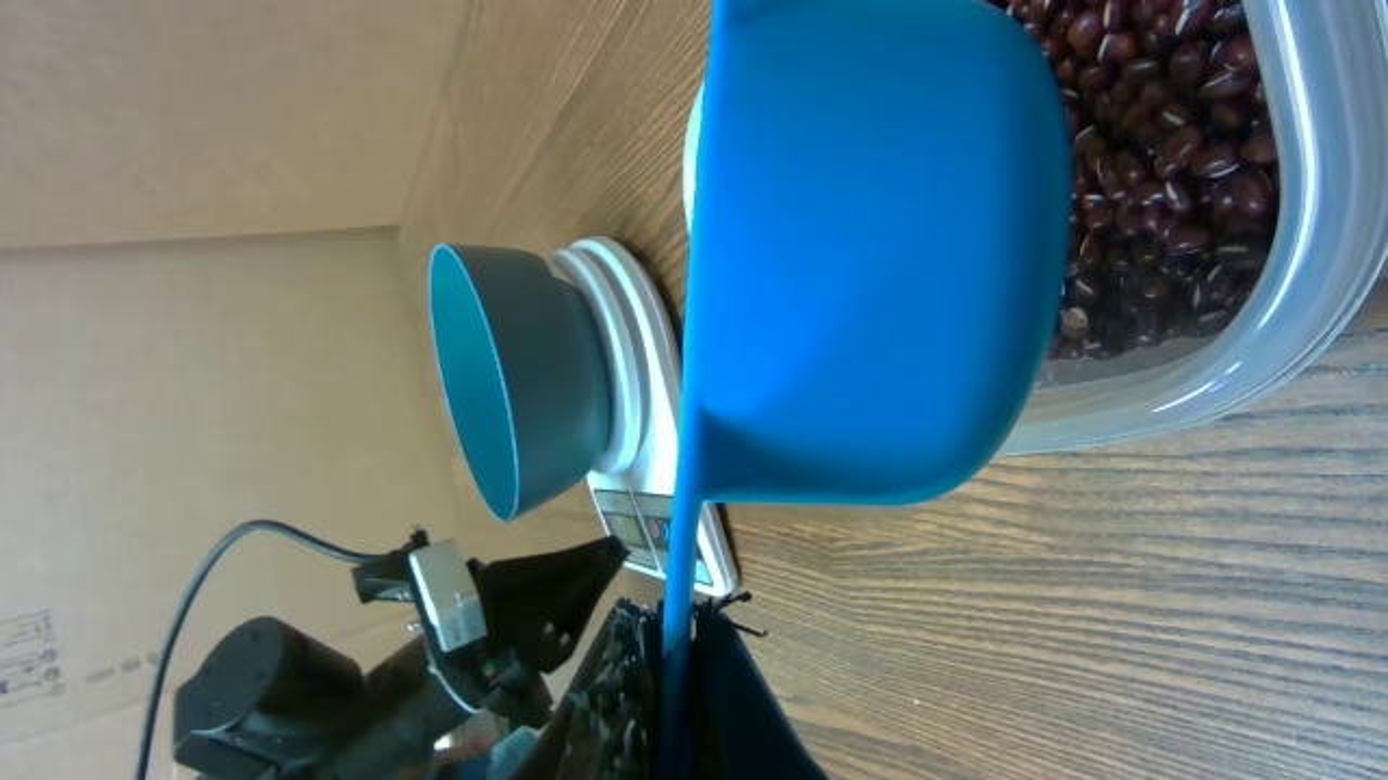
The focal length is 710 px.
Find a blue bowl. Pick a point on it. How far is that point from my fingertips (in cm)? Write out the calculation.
Where the fingertips would meet: pixel (686, 644), depth: about 9.5 cm
Blue bowl: pixel (517, 345), depth: about 34.5 cm
Forward = object depth - fingertip depth = 34.5 - 9.5 = 25.0 cm
Right of the fingertips: about -8.4 cm
Down from the fingertips: about -5.5 cm
Distance = sqrt(forward^2 + right^2 + down^2) = sqrt(25.0^2 + (-8.4)^2 + (-5.5)^2) = 26.9 cm
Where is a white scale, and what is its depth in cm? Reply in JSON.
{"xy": [634, 469], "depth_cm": 43.1}
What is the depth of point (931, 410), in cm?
7.9
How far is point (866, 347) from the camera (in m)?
0.077
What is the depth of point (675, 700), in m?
0.071
